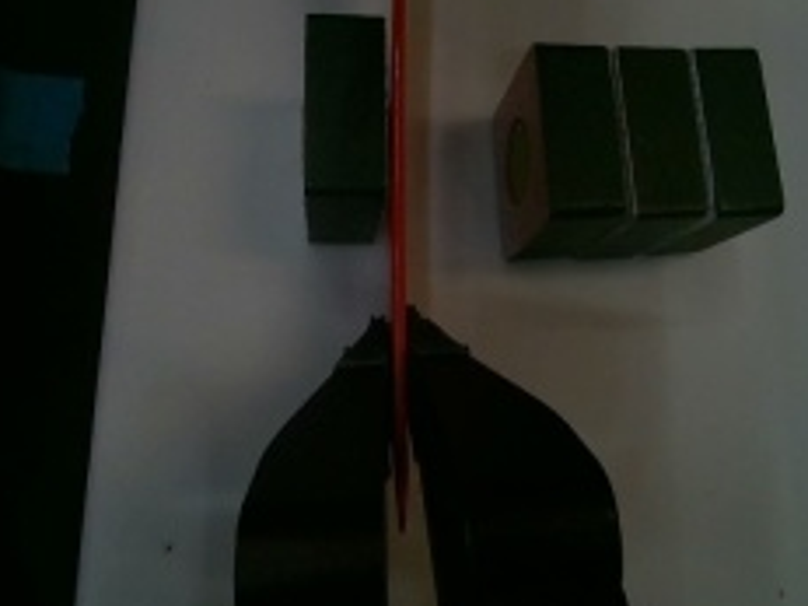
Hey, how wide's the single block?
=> about 19 millimetres
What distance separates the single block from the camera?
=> about 126 millimetres
